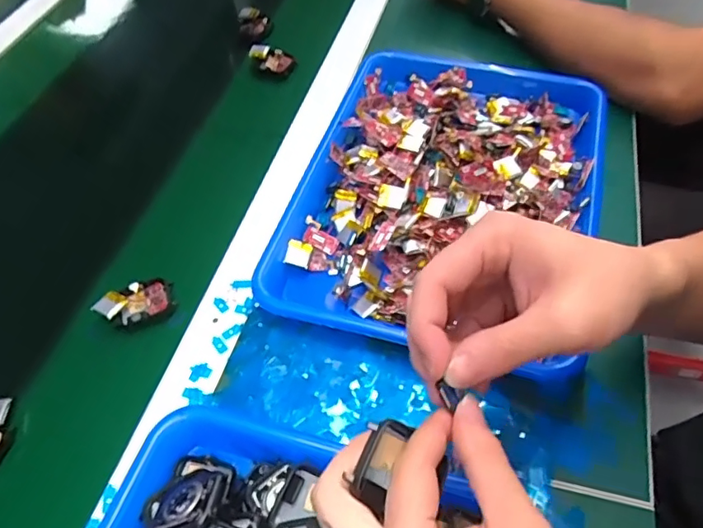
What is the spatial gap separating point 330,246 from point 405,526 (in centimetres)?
27.8

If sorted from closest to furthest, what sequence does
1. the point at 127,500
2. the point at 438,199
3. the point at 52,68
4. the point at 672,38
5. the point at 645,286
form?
the point at 645,286 < the point at 127,500 < the point at 438,199 < the point at 672,38 < the point at 52,68

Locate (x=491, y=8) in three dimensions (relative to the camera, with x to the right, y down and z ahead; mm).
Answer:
(162, -294, 600)

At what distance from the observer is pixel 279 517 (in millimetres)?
306

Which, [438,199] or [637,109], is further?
[637,109]

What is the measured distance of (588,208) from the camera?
417 mm

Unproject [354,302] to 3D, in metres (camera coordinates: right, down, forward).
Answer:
(0.003, 0.030, 0.409)

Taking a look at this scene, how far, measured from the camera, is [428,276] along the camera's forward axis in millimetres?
232

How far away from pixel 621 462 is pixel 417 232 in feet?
0.690

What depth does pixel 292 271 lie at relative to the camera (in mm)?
423

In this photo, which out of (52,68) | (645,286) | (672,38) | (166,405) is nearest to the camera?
(645,286)

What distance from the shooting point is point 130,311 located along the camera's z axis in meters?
0.425

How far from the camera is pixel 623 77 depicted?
0.507 m

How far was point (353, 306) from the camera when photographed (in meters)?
0.407

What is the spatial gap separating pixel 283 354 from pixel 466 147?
22.6cm

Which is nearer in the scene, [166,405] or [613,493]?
[613,493]

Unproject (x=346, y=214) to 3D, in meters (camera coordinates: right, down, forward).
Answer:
(-0.004, -0.042, 0.450)

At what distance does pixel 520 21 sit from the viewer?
1.967ft

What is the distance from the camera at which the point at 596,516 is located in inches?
12.55

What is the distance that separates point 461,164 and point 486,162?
30 millimetres

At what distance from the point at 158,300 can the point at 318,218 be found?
146mm

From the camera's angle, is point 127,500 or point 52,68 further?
point 52,68

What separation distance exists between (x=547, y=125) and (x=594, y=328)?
318mm
